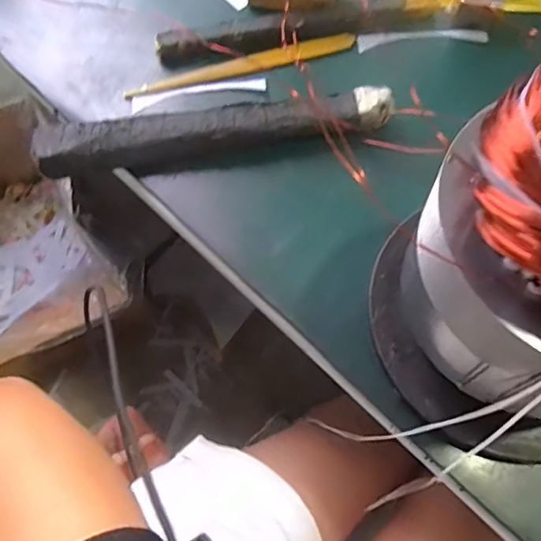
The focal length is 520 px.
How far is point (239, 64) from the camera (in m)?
0.483
